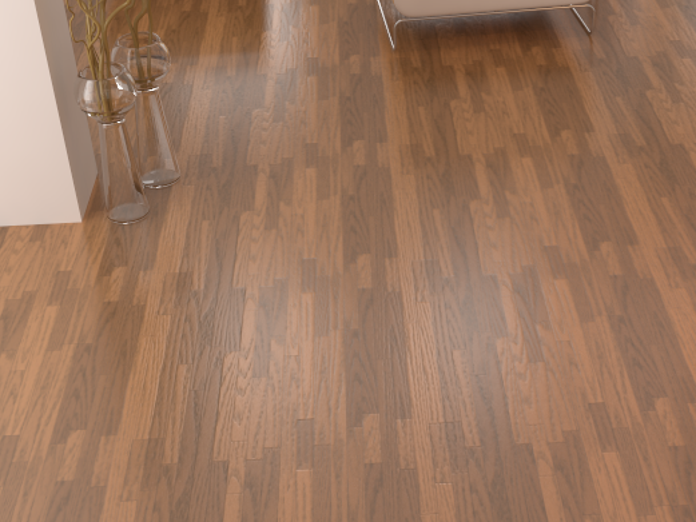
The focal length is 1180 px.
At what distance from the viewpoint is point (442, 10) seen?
512cm

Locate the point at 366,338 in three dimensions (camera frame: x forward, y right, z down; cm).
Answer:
(353, 6, 23)

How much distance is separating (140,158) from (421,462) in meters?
1.79

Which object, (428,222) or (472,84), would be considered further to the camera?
(472,84)

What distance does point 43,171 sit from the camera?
406 centimetres

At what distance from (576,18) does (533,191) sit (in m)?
1.61

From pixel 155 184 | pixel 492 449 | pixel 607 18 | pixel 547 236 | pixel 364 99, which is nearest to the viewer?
pixel 492 449

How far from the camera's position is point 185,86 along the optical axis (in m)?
5.06

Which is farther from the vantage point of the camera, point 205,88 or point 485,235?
point 205,88

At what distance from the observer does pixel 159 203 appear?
4.26 metres

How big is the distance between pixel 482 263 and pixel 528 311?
0.29 meters

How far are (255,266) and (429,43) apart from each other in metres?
1.86

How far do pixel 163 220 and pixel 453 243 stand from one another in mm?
1017

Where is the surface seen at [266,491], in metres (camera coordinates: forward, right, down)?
(3.02, -0.21, 0.59)

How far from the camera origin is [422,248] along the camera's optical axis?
3918mm

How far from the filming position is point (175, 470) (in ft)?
10.2

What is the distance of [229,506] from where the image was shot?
117 inches

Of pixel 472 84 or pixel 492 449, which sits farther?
pixel 472 84

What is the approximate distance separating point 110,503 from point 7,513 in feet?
0.84

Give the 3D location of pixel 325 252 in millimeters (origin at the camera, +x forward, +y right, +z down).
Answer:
(3929, -74, -26)

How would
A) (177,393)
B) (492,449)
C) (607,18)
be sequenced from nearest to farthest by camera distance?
(492,449) → (177,393) → (607,18)

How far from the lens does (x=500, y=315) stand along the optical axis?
359 centimetres

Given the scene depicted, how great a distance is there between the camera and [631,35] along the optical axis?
528cm
